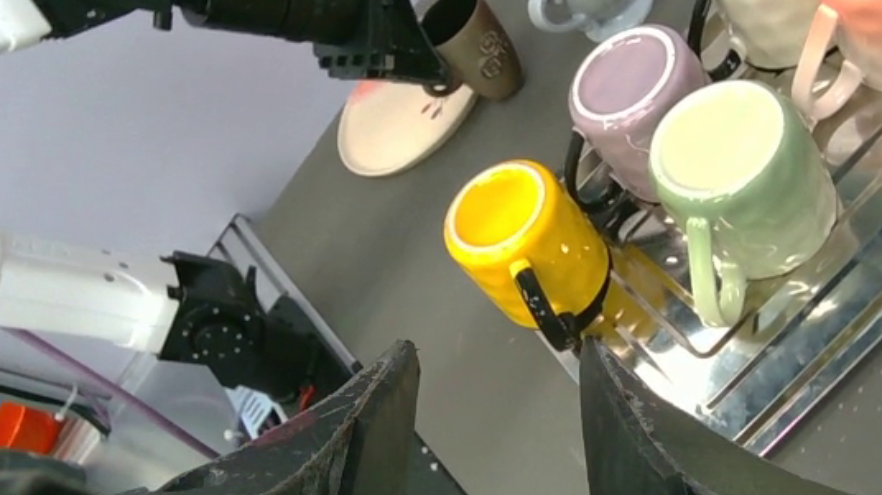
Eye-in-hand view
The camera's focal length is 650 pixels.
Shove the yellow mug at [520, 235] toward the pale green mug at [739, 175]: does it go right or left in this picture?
right
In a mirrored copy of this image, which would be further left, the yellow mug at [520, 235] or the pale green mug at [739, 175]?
the pale green mug
